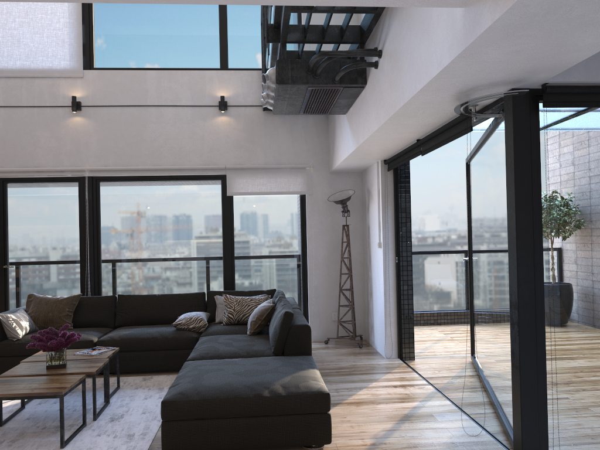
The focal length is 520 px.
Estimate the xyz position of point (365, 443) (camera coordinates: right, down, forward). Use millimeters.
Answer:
(399, 1287, 3171)

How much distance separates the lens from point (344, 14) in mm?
3907

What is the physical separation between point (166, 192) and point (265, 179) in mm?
1211

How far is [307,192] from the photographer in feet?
20.7

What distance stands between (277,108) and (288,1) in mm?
2717

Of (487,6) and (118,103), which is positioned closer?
(487,6)

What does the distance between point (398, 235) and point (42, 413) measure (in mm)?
3564

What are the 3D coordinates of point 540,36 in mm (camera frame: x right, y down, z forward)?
(961, -787, 2077)

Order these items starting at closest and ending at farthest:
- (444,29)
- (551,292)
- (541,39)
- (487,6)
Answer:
(487,6)
(541,39)
(444,29)
(551,292)

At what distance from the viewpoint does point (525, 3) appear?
1781mm

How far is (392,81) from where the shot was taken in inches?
132

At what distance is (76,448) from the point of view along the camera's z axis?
3.19m

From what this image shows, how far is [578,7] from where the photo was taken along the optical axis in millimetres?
1822

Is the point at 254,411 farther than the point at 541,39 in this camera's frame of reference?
Yes

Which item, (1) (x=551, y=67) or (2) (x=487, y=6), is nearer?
(2) (x=487, y=6)

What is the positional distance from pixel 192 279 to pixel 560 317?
4373 mm

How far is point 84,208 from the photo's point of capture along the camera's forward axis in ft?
20.1

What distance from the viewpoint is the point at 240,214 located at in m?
6.33

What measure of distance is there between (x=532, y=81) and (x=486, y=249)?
1.74 m

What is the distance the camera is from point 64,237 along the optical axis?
243 inches

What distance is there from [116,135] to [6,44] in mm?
1613

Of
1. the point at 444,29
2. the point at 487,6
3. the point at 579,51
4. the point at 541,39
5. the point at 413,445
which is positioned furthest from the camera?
the point at 413,445

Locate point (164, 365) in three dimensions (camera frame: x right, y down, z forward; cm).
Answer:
(-129, 127, 495)
